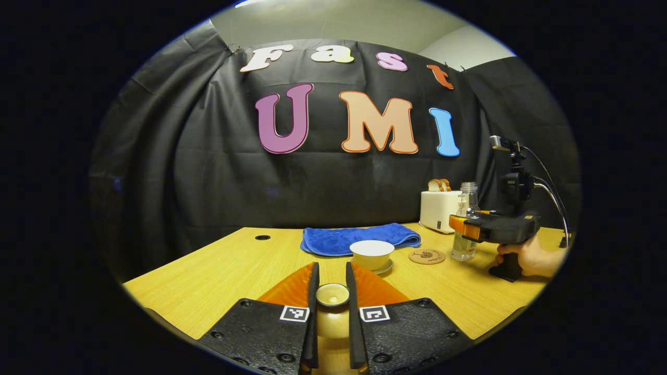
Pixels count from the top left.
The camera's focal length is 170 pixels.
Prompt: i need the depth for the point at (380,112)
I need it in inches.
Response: around 24.6 in

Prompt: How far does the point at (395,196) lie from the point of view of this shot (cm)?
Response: around 65.1 cm

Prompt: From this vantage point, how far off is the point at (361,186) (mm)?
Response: around 641 mm

